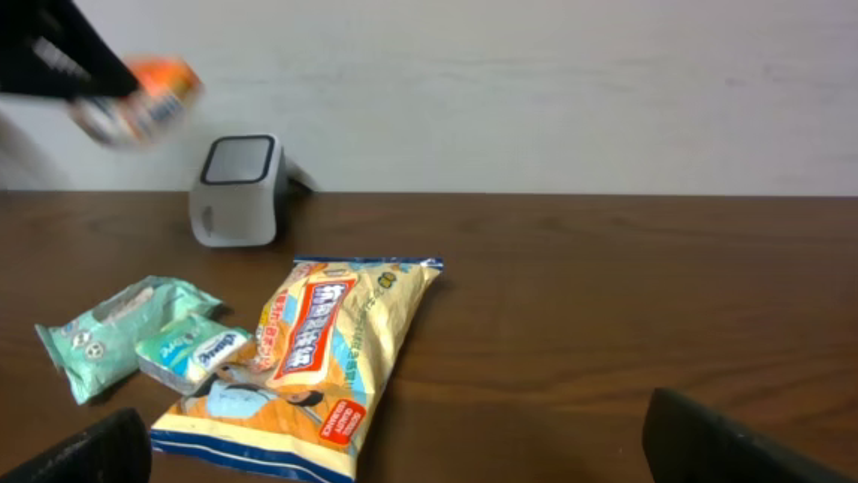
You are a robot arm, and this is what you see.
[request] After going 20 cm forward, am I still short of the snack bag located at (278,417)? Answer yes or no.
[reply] no
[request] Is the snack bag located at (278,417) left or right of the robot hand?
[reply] left
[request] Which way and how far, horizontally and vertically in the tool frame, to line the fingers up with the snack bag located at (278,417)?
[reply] left by 5.7 cm and down by 10.7 cm
